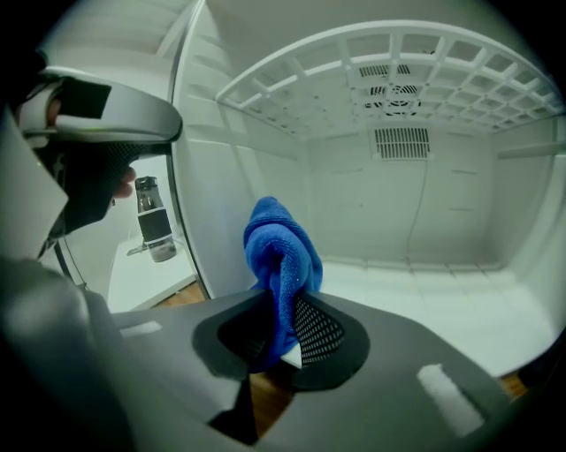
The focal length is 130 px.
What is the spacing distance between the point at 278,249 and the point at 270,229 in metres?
0.016

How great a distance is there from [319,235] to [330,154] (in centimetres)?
14.9

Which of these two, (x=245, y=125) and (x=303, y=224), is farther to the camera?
(x=303, y=224)

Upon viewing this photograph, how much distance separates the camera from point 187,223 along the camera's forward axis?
87mm

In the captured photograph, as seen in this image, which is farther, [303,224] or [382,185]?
[303,224]

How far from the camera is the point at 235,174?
0.116 metres

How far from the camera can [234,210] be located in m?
0.119

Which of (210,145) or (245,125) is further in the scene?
(245,125)

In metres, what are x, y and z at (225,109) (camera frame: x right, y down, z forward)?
(-0.055, -0.106, 0.095)

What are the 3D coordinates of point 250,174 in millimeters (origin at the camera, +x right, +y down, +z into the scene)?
(-35, -51, 132)

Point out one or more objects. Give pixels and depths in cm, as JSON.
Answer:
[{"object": "bunched blue cloth", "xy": [278, 243], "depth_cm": 9.7}]

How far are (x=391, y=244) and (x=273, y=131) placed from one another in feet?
0.847

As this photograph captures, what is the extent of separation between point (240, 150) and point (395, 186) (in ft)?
0.740

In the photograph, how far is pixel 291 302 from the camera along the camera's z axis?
96 millimetres

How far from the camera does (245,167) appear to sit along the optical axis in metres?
0.125

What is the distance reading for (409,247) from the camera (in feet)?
0.586

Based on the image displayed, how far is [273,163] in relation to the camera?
16.4cm

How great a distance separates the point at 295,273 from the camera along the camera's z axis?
0.095 metres
